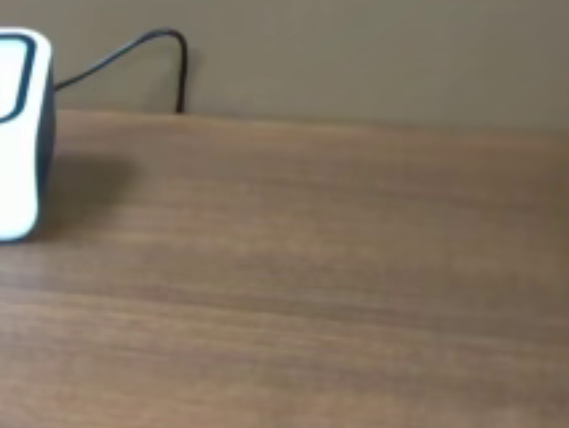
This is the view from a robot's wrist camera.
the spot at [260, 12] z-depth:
60.0 cm
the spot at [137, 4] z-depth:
60.5 cm
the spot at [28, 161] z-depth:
46.3 cm
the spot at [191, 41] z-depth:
61.6 cm
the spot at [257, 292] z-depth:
44.8 cm
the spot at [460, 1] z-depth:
58.3 cm
